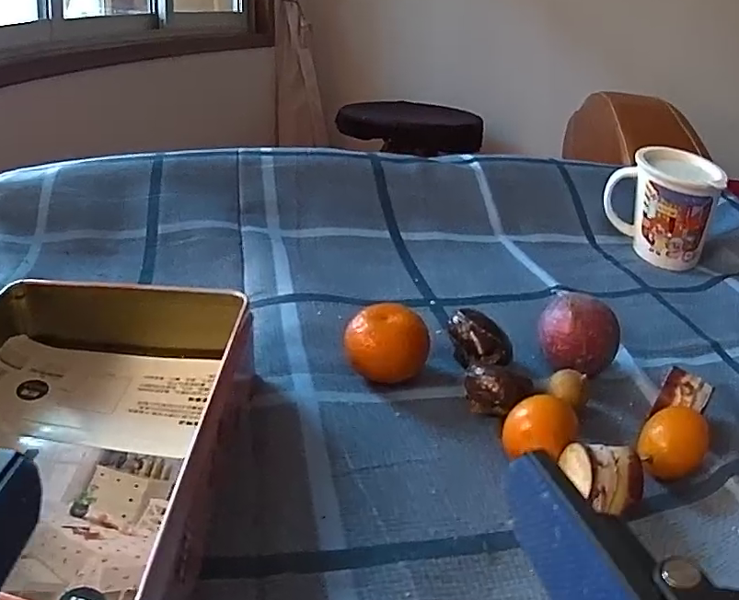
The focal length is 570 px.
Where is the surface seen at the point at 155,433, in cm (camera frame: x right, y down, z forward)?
(-10.1, 6.5, 25.0)

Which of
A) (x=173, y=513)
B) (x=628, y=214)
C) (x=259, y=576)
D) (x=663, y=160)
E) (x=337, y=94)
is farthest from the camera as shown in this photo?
(x=337, y=94)

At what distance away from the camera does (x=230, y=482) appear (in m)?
0.230

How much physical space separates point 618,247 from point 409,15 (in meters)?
2.225

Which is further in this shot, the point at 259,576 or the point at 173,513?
the point at 259,576

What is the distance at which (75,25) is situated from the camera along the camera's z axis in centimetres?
129.6

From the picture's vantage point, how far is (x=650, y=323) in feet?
1.290

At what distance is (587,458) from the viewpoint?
8.57 inches

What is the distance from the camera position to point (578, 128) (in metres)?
1.802

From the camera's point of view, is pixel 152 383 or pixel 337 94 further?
pixel 337 94

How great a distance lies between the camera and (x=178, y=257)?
1.365 feet

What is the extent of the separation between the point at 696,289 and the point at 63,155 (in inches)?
57.30

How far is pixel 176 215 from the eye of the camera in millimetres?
448

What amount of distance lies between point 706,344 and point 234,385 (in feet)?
1.115

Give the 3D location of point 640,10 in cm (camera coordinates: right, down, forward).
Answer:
(125.0, -123.8, 204.1)

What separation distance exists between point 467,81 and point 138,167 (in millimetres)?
2248

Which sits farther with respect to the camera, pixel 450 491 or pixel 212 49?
pixel 212 49

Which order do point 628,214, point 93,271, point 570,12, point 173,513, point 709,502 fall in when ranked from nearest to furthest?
point 173,513
point 709,502
point 93,271
point 628,214
point 570,12

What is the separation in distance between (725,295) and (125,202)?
0.547 m

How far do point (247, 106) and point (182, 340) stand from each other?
210.6 cm

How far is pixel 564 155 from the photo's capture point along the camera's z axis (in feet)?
6.999

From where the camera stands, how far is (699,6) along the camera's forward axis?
6.360 feet

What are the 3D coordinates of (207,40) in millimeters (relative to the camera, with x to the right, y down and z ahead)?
(-555, -940, 1816)
